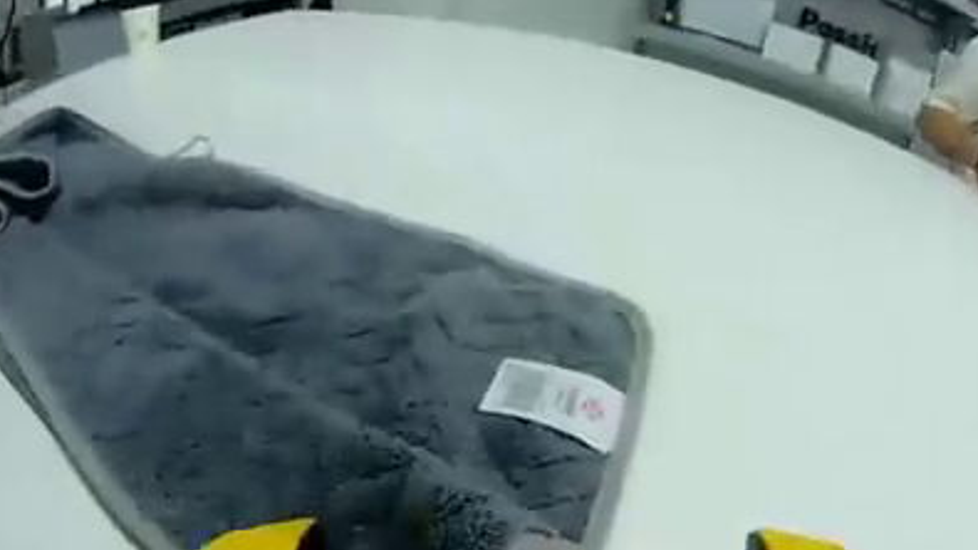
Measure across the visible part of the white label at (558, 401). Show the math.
Physical size ≈ 5.0 cm
Edge pixels: (497, 379), (620, 423)
Size in pixels = sqrt((620 - 497)^2 + (423 - 379)^2) = 131 px
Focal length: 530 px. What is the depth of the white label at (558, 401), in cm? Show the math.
Depth = focal length * physical size / size in pixels = 530 * 5.0 / 131 = 20.2 cm
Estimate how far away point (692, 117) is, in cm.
57.1
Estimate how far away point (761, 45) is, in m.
1.821
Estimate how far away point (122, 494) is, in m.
0.121
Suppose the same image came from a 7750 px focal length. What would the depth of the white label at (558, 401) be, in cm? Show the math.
Depth = focal length * physical size / size in pixels = 7750 * 5.0 / 131 = 295.8 cm
